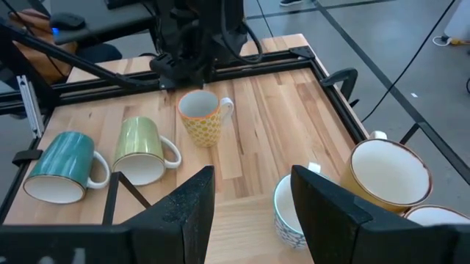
Suppose someone exchanges the positions of the tan-yellow mug near column 385, row 176 and the blue-patterned white mug near column 289, row 232; where would the blue-patterned white mug near column 289, row 232 sit relative to the tan-yellow mug near column 385, row 176 in the photo, right or left? Answer in JSON.
=> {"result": "right"}
Which way would a fan aimed from the tan-yellow mug near column 385, row 176 at the blue-patterned white mug near column 289, row 232 push the air, left or right as seen by the camera? Answer in JSON.
=> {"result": "left"}
